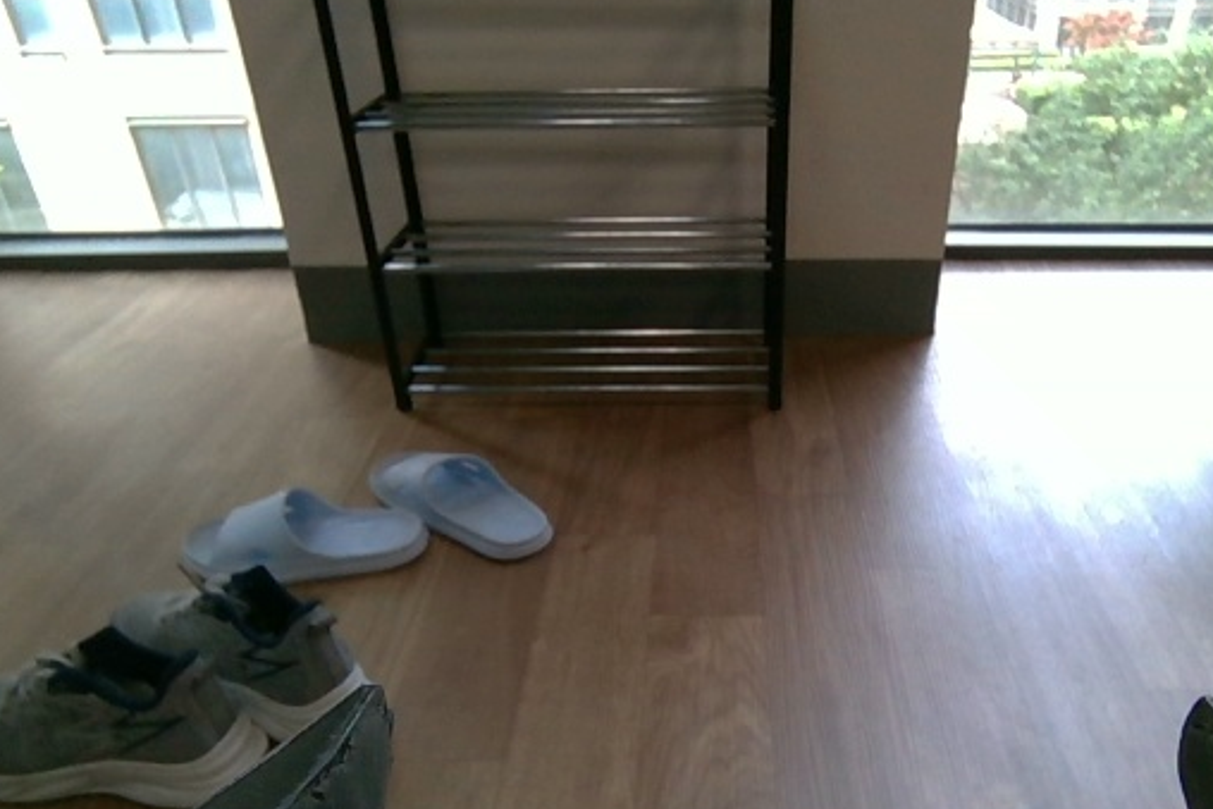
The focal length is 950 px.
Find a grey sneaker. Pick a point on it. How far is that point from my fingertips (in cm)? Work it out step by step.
Where the fingertips would meet: at (784, 721), depth ≈ 10.0 cm
Grey sneaker: at (113, 717), depth ≈ 69.4 cm
Forward = object depth - fingertip depth = 69.4 - 10.0 = 59.4 cm
Right of the fingertips ≈ -44.7 cm
Down from the fingertips ≈ 13.2 cm
Distance = sqrt(forward^2 + right^2 + down^2) = sqrt(59.4^2 + (-44.7)^2 + 13.2^2) = 75.5 cm
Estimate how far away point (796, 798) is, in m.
0.720
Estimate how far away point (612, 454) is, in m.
1.133
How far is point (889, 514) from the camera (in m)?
1.033
